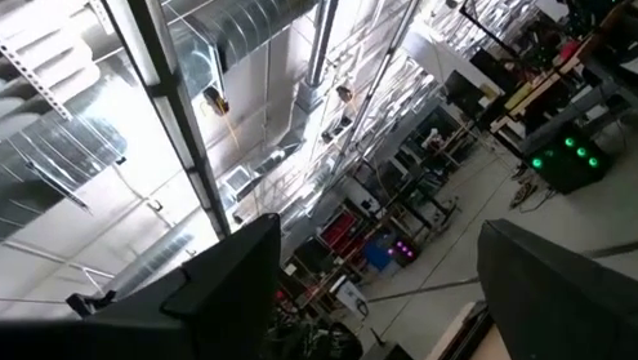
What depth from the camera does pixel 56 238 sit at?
4106 mm

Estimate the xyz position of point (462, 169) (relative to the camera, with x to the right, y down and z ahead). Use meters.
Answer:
(2.026, -0.147, 5.824)

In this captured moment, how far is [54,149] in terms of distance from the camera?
2.557 m

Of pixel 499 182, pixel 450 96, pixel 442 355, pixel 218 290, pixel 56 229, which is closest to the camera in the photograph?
pixel 218 290

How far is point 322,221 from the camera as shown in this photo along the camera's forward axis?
18.612 feet

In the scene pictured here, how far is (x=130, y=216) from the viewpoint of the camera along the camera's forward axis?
15.631 ft

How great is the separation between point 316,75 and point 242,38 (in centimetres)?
197.2

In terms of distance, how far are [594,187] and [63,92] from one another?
3599 millimetres

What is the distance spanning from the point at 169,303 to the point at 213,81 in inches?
129.60

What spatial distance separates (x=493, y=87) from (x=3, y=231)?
4212 mm

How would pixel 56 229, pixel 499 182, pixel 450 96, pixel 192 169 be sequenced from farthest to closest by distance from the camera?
pixel 499 182 → pixel 450 96 → pixel 56 229 → pixel 192 169

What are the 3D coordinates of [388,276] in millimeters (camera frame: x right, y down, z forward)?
(976, 1342, 5859)

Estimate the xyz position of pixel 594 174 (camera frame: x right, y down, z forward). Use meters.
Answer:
(2.203, -0.039, 3.212)

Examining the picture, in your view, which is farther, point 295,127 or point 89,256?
point 295,127

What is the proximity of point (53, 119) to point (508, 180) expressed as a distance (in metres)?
4.809

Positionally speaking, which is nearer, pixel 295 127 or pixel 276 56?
pixel 276 56

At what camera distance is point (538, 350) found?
7.8cm

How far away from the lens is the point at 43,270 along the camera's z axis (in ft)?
14.040

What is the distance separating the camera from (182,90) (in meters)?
2.345

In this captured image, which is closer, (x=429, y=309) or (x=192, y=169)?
(x=192, y=169)

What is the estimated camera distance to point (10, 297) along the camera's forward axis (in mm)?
4194

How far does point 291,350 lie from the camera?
61.5 cm

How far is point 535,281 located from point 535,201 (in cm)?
442.4
